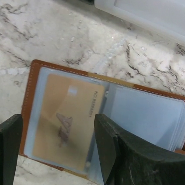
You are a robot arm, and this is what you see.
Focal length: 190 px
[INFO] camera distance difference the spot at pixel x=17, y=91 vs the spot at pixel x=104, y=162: 2.7 inches
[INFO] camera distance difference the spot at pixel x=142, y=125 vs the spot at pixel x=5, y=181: 2.7 inches
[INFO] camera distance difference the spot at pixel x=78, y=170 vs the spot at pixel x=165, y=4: 2.2 inches
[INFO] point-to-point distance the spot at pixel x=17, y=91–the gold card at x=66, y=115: 2.4 inches
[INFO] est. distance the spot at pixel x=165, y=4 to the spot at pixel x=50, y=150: 6.1 inches
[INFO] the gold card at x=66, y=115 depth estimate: 7.0 inches
